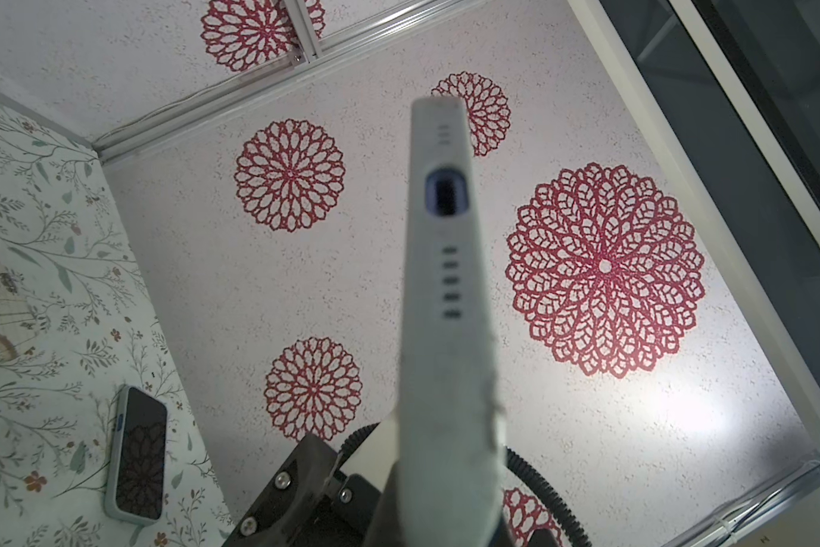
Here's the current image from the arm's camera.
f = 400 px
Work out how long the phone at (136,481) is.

About 14.4 centimetres.

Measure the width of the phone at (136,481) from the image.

About 6.5 centimetres.

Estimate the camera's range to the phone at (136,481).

About 45.2 centimetres.

